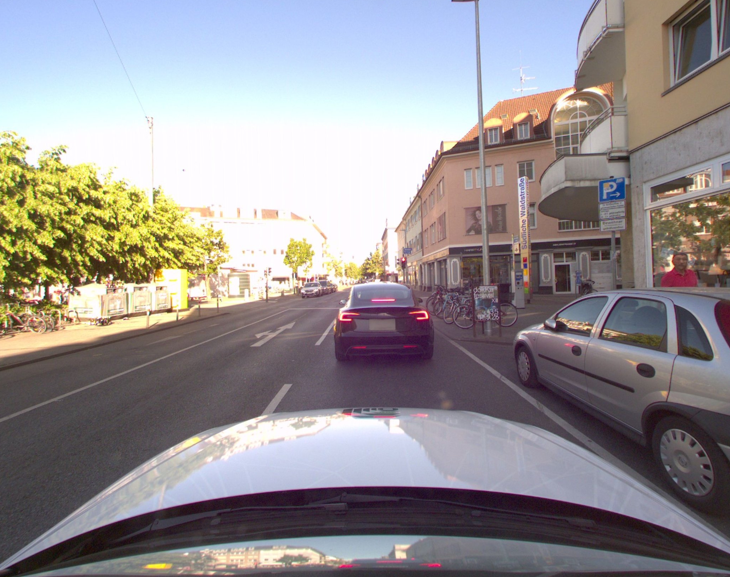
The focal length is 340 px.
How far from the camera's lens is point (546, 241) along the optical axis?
24.6 metres

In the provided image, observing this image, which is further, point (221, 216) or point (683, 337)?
point (221, 216)

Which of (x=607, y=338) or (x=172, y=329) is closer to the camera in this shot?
(x=607, y=338)

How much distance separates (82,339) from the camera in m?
10.7

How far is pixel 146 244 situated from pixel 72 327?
527 cm

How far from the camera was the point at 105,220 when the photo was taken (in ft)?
48.7

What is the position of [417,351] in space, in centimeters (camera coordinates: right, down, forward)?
(90, 106, 590)

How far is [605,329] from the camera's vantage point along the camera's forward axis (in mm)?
3254

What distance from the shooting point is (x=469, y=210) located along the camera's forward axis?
1047 inches

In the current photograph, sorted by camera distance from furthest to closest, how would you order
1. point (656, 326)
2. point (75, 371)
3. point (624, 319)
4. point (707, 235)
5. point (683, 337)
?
point (707, 235)
point (75, 371)
point (624, 319)
point (656, 326)
point (683, 337)

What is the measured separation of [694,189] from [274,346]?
9.41 meters

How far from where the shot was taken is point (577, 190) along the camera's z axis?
361 inches

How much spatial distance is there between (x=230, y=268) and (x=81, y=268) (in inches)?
1151

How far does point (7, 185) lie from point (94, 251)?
3.83 m

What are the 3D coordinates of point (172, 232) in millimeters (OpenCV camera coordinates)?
(-11487, -3346, 20425)

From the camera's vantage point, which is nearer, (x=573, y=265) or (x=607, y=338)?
(x=607, y=338)

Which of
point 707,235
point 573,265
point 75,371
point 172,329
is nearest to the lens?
point 75,371

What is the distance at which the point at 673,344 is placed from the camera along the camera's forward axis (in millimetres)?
2514

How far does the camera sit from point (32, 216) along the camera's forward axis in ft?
41.0

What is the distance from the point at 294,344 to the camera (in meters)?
8.46

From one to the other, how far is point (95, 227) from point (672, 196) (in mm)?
19642

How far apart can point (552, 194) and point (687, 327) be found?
8.28 meters

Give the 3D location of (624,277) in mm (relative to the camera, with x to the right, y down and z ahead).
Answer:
(8148, -367, 10777)
